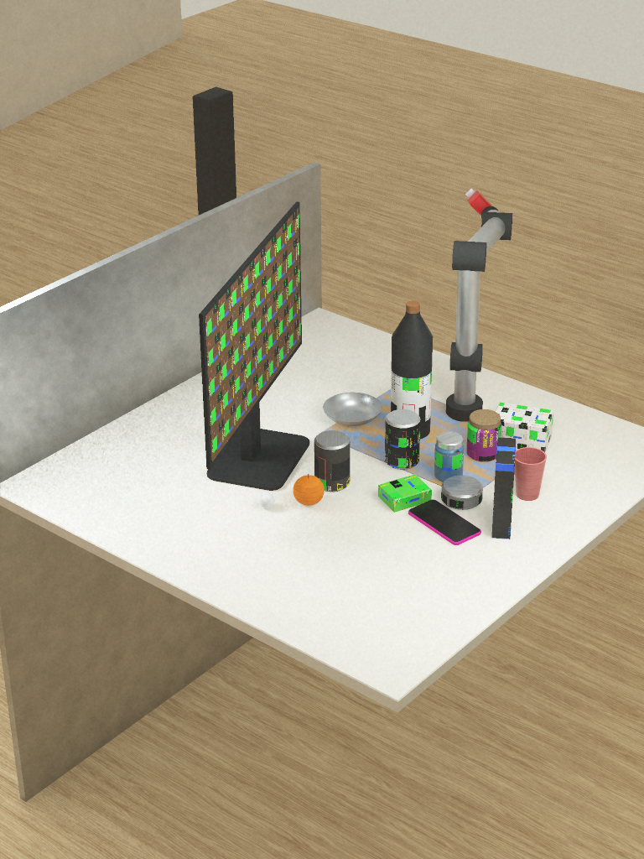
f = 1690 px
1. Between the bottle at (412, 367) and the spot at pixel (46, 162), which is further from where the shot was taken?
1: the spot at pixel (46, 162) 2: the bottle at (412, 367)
1
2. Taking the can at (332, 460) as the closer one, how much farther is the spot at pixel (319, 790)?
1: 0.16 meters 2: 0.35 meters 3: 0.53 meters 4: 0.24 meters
3
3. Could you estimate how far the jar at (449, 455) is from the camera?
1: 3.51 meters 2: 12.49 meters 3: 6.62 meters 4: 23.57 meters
1
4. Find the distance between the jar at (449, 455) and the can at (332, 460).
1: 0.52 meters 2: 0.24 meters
2
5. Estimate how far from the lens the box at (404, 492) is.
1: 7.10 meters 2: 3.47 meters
2
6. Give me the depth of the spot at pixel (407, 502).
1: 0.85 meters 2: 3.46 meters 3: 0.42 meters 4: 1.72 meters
2
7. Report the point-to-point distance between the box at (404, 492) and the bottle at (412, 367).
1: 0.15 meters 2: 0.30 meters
2
